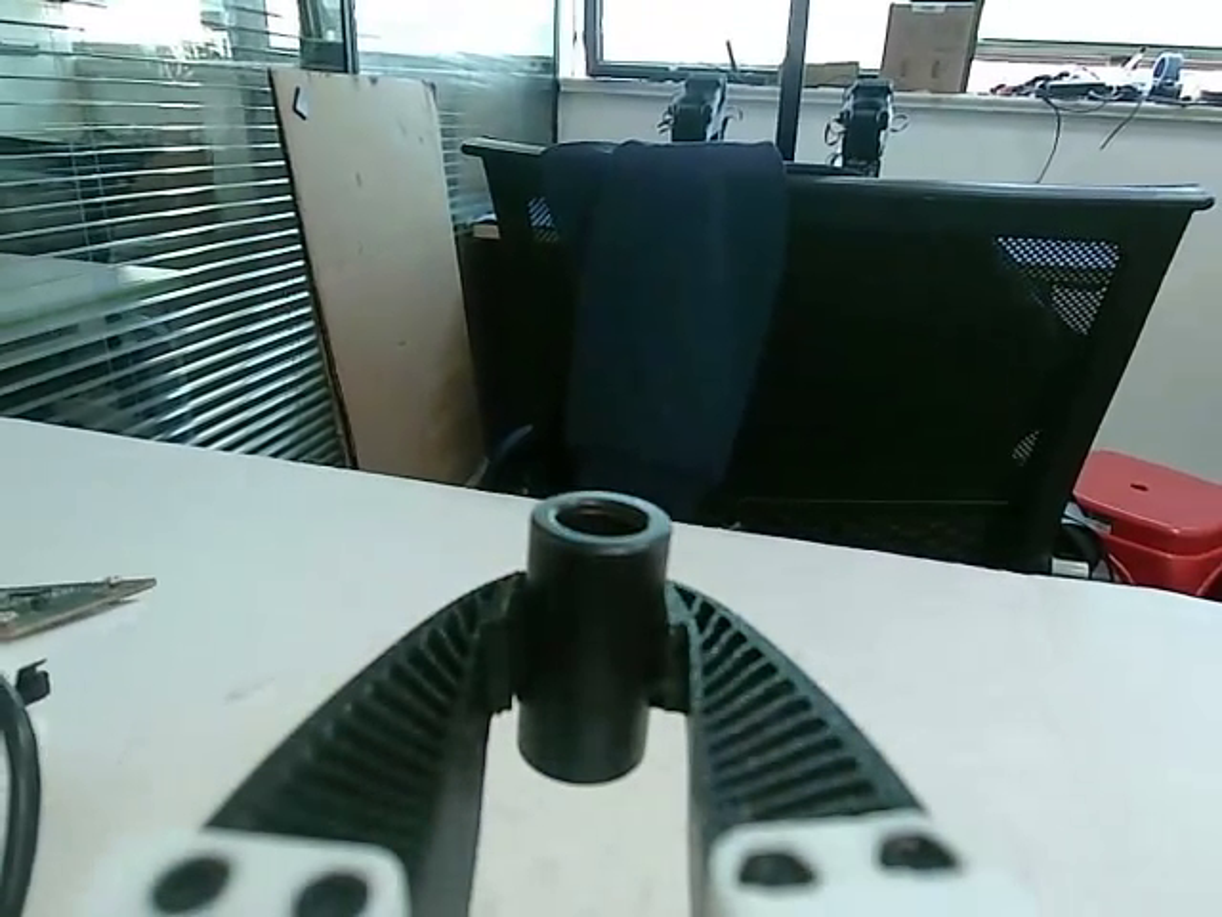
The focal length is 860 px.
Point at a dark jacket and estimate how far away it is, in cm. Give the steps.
Pixel: (669, 308)
Edges: (575, 330), (766, 330)
Size in pixels = 766 − 575 = 191 px
Real size ≈ 15.2 cm
Distance = focal length × real size ÷ size in pixels = 860 × 15.2 ÷ 191 = 68.4 cm
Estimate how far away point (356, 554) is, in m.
0.421
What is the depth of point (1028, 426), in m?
0.751
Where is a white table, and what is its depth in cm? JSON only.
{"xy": [1070, 709], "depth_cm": 33.4}
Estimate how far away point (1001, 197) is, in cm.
62.2
